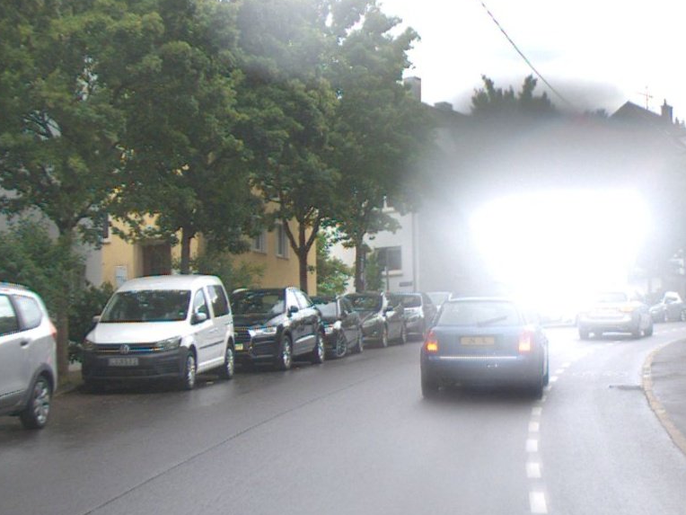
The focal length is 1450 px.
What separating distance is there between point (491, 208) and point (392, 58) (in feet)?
73.6

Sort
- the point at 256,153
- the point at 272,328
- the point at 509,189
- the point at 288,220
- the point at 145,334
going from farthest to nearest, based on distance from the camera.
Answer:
the point at 509,189 > the point at 288,220 > the point at 256,153 > the point at 272,328 > the point at 145,334

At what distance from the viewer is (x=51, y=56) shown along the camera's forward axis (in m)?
24.3

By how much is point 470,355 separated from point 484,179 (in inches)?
1751

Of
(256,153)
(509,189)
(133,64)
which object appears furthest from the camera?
(509,189)

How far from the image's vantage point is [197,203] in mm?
31229

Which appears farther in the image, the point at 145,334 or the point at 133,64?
the point at 133,64

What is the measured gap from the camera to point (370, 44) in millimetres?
42334

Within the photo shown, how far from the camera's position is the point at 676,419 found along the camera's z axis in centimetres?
1704

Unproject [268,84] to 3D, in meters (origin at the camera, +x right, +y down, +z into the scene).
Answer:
(-1.63, -3.58, 31.83)

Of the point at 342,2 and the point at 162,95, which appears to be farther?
the point at 342,2

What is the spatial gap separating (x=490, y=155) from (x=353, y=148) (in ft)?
80.3

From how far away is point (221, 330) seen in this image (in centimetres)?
2543

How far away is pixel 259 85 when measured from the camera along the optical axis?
32717 millimetres

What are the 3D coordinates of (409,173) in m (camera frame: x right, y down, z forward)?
(1.92, -2.27, 41.53)

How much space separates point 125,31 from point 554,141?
1672 inches

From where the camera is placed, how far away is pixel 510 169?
6275 centimetres

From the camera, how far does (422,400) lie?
65.2ft

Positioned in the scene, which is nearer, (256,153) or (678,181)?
(256,153)

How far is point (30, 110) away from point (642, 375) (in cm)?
1098

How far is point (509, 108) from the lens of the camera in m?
64.0

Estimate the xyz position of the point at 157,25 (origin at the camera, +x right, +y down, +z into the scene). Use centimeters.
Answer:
(-308, -368, 2439)

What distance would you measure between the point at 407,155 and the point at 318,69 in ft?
24.9
